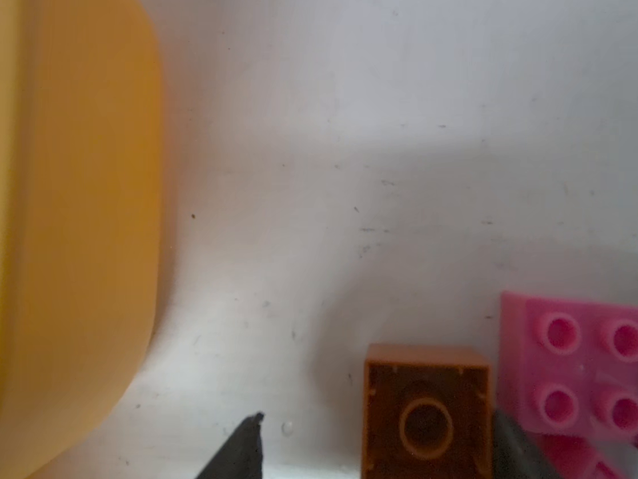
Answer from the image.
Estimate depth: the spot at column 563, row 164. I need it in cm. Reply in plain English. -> Roughly 11.1 centimeters from the viewpoint.
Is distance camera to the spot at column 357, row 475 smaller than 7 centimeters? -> No.
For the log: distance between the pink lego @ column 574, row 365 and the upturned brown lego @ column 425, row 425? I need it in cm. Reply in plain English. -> 4.1 centimeters or so.
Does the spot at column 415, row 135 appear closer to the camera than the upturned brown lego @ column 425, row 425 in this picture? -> No.
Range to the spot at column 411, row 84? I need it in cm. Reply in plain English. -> 12.2 centimeters from the camera.
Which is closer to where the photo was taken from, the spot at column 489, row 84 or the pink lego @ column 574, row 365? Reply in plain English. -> That would be the pink lego @ column 574, row 365.
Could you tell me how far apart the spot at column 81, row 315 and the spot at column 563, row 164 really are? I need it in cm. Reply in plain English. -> Best guess: 13.3 centimeters.
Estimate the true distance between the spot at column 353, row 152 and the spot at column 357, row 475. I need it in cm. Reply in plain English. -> My estimate is 9.2 centimeters.
